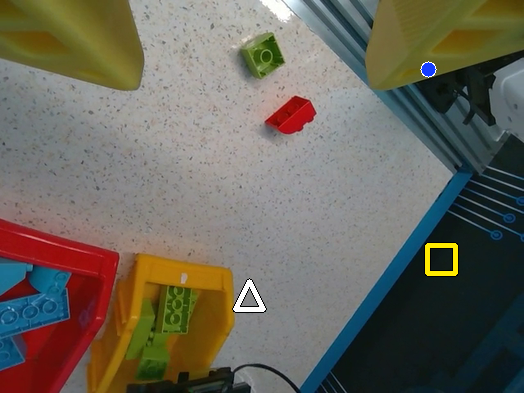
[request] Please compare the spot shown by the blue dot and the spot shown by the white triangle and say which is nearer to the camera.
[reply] spot shown by the blue dot
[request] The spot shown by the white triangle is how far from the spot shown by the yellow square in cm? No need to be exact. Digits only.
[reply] 40
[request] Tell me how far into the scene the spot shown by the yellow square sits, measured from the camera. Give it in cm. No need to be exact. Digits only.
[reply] 63
